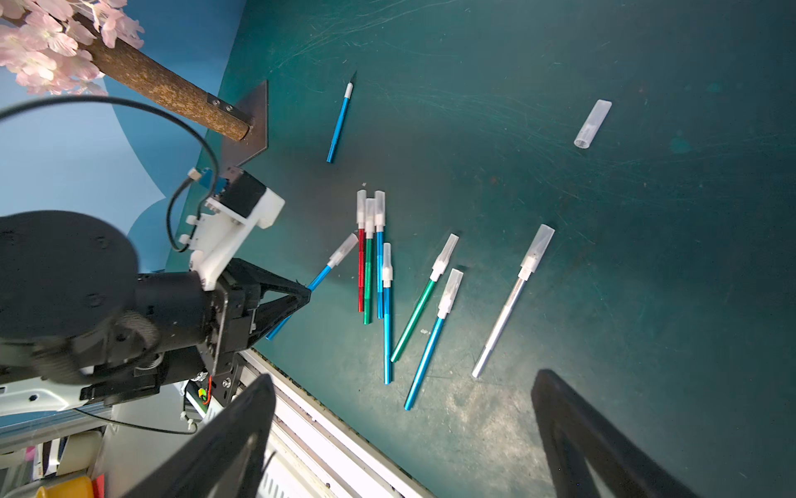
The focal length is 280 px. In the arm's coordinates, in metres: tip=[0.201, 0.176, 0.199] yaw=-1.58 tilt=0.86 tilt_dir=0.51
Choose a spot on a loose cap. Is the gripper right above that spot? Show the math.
Loose cap: at (592, 124)
Where the gripper would land: (502, 343)
Error right in the image ≈ 0.092 m
Error up in the image ≈ 0.176 m
Image right, in the arm's axes = (cos(yaw), sin(yaw)) = (cos(-1.58), sin(-1.58)) = (-0.009, -1.000)
Image up, in the arm's axes = (-sin(yaw), cos(yaw)) = (1.000, -0.009)
Move = error right × image right + error up × image up = 0.092 × (-0.009, -1.000) + 0.176 × (1.000, -0.009) = (0.175, -0.094) m
New position = tip + move = (0.201, 0.176) + (0.175, -0.094) = (0.376, 0.082) m
Length of the move = √(0.175² + (-0.094)²) = 0.199 m
Lined up (within 0.02 m)? 0.199 ≥ 0.02, so no
